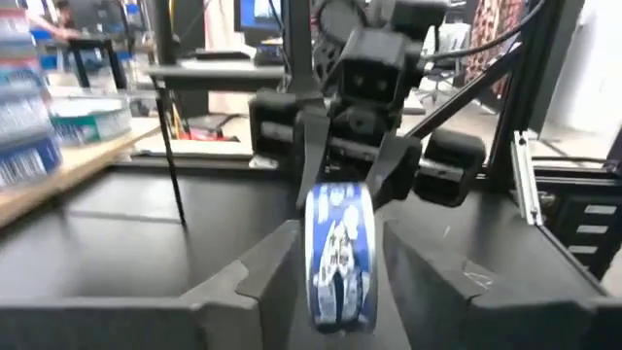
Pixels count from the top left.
end-effector offset to the can near (339, 255)	left: 0.1 cm, down: 0.6 cm, back: 0.5 cm
